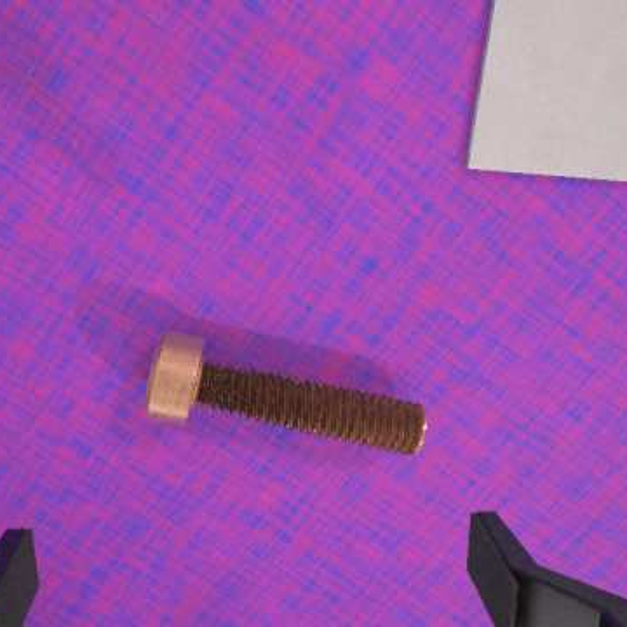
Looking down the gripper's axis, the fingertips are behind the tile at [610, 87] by 9.6 centimeters.
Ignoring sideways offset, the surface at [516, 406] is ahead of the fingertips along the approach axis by 10.0 centimeters.
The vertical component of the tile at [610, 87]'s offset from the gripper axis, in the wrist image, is 10.4 centimeters up.
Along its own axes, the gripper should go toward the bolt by 1.0 centimeters to the right and 0.2 centimeters up.
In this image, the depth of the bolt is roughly 23.7 centimeters.
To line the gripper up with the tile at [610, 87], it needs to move 11.8 centimeters to the right.
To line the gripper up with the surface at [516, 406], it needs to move 10.2 centimeters to the right.
